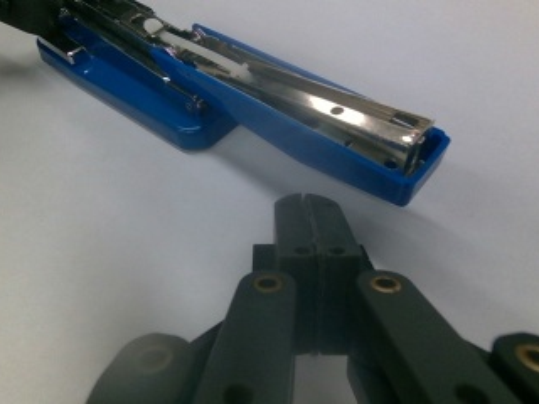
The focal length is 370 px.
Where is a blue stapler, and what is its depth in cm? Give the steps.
Pixel: (196, 85)
Endpoints: (173, 143), (219, 32)
Span in the image = √((219 - 173)² + (143 - 32)²) = 120 px
Physical span ≈ 4.8 cm
Depth = focal length · physical span / span in the image = 370 · 4.8 / 120 = 14.8 cm
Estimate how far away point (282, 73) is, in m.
0.127
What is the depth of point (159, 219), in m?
0.135
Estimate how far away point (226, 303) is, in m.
0.115
